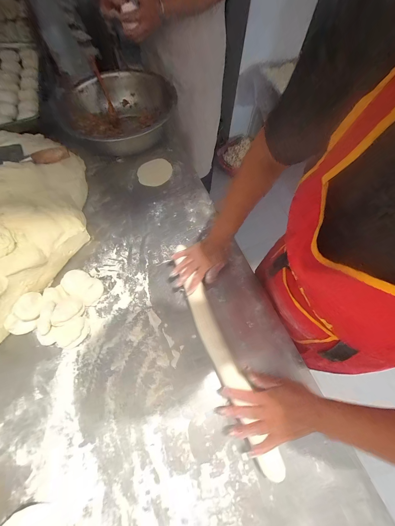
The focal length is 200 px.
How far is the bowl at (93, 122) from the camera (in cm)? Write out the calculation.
Edges: (54, 103), (176, 103)
True size ≈ 43.6 cm
Apparent size = 176 − 54 = 122 px
Distance from the camera = focal length × true size ÷ apparent size = 200 × 43.6 ÷ 122 = 71.5 cm
